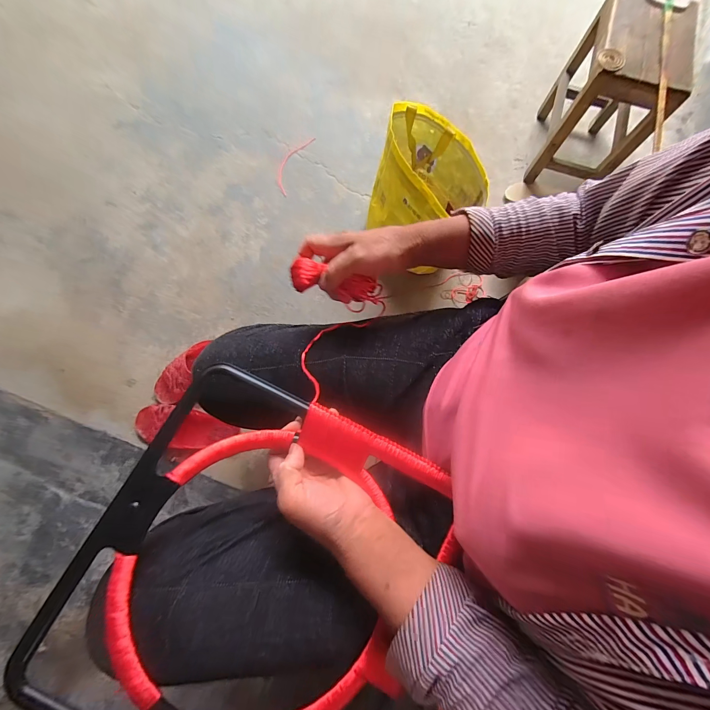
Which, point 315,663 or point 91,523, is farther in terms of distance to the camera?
point 91,523

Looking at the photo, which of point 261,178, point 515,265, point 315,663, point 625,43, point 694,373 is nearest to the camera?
point 694,373

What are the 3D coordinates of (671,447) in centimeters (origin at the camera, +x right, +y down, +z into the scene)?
(16.4, 4.8, 16.3)

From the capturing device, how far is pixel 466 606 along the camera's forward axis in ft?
0.87

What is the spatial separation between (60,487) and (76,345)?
335 millimetres

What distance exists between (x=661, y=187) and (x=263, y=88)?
1.08 meters

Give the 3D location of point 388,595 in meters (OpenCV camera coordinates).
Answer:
(0.028, 0.205, 0.268)

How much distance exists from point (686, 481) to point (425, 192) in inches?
23.23

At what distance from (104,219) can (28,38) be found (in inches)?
27.30

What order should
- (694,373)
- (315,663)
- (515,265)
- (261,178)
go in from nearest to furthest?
1. (694,373)
2. (315,663)
3. (515,265)
4. (261,178)

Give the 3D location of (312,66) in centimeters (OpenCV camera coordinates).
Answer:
(-12.6, -84.9, 92.7)

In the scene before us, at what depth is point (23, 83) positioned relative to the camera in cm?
91.9

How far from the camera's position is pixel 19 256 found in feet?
2.62

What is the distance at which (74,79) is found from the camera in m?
0.92

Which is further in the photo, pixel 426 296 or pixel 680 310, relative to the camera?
pixel 426 296

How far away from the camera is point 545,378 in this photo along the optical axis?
0.809 feet

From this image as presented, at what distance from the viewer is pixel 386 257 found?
34.5 cm

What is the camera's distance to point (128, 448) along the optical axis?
72.7 cm

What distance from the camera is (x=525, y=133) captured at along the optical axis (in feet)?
3.03

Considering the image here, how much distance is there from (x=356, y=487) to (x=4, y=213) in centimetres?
115.7

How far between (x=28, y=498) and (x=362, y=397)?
0.90m

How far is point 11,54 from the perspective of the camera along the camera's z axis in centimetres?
95.3

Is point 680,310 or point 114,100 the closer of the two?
point 680,310
